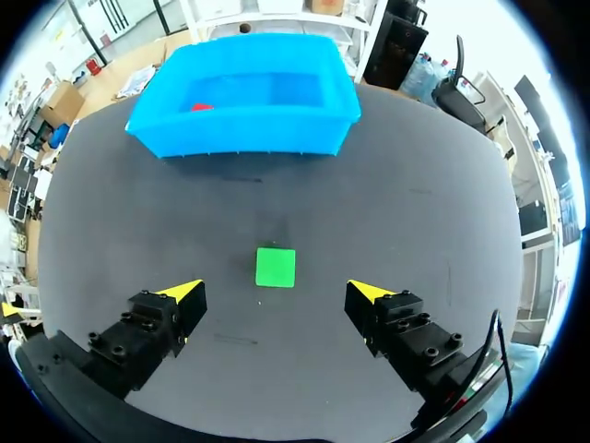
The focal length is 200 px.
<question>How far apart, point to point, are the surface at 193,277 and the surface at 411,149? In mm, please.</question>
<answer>Approximately 295 mm.</answer>
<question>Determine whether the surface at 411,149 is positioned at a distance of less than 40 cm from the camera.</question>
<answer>yes</answer>
